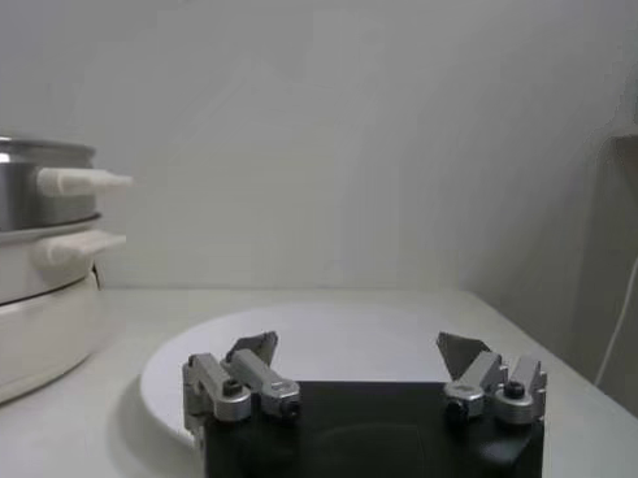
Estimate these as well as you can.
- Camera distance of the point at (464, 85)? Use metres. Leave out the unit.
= 0.68
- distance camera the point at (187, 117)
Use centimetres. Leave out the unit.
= 69
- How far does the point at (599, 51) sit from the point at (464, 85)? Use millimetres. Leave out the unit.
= 229
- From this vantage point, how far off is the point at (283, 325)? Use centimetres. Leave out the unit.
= 53
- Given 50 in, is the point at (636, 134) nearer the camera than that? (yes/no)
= yes
